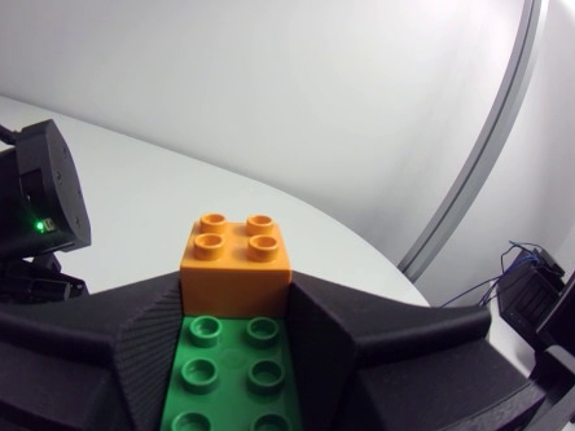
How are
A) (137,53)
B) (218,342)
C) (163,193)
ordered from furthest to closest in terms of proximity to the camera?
(137,53) → (163,193) → (218,342)

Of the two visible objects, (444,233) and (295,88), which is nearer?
(444,233)

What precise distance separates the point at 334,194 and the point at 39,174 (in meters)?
0.813

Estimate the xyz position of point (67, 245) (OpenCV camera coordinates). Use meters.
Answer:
(-0.103, 0.016, 0.112)

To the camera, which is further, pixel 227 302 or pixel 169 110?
pixel 169 110

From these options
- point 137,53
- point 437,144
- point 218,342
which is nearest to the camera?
point 218,342

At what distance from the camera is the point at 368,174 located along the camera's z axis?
83.6 centimetres

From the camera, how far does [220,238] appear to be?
0.294 feet

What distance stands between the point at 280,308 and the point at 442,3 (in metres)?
0.901

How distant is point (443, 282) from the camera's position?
3.514 feet

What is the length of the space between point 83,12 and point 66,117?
312 millimetres

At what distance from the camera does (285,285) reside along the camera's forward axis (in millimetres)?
88

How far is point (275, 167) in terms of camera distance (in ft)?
2.644

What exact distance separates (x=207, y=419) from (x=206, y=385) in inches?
0.42

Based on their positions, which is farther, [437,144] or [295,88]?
[437,144]

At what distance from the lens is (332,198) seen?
34.29 inches

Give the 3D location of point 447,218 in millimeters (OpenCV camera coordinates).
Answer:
(389, 12, 639)

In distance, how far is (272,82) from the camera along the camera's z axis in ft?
2.235

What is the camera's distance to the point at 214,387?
0.223ft

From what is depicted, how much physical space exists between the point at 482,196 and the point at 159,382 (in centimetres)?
108.3

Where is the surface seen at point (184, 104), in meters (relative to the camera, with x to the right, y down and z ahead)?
(-0.260, -0.288, 0.689)

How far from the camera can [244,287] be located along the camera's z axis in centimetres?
8.6

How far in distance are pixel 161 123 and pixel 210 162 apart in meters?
0.175
